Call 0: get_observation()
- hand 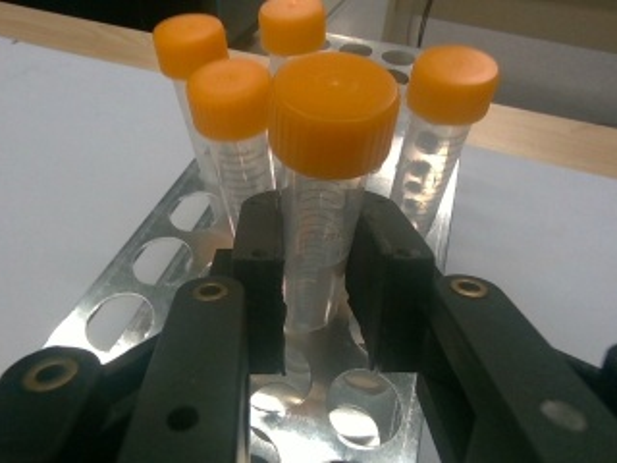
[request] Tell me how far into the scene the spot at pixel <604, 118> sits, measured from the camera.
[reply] 62.9 in.
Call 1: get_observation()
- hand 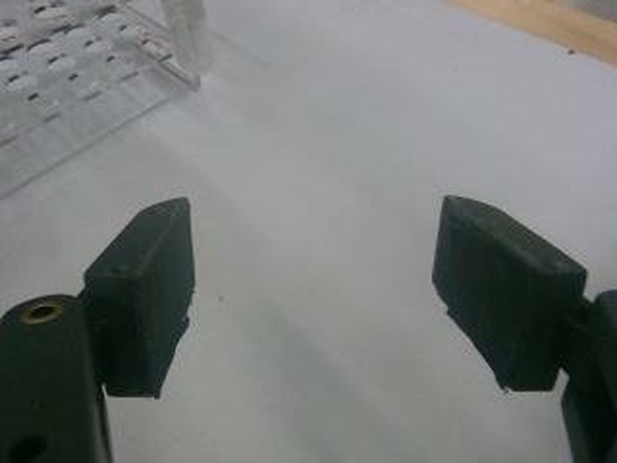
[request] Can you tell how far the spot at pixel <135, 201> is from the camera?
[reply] 8.3 in.
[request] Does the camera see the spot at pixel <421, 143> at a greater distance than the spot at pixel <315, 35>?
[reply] No.
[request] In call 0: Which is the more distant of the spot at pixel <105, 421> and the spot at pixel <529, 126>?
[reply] The spot at pixel <529, 126>.
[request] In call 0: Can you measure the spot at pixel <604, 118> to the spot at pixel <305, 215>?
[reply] 75.4 in.
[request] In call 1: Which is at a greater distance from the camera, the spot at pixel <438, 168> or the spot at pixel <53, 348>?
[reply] The spot at pixel <438, 168>.
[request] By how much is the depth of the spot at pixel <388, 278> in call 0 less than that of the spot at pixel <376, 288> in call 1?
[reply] 4.3 in.
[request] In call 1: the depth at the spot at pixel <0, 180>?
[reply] 8.5 in.
